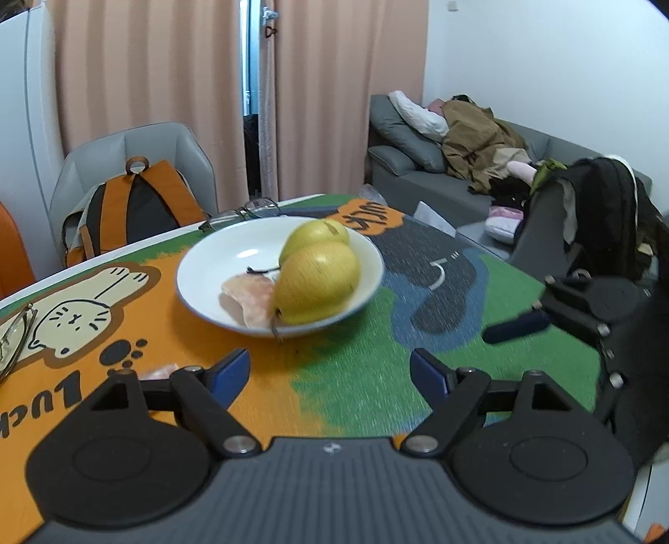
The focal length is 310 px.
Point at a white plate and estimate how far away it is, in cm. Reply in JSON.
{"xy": [254, 244], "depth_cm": 35.9}
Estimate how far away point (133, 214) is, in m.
0.576
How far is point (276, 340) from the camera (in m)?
0.262
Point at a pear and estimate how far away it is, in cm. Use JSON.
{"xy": [319, 276], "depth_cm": 22.4}
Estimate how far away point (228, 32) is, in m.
1.061
